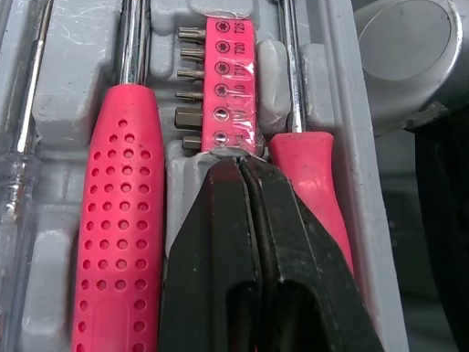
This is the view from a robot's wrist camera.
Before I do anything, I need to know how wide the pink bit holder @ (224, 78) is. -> Approximately 1.6 centimeters.
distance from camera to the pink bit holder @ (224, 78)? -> About 10.9 centimeters.
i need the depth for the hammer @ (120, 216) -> It's about 9.0 centimeters away.
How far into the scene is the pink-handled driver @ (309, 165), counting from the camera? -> That's 10.2 centimeters.
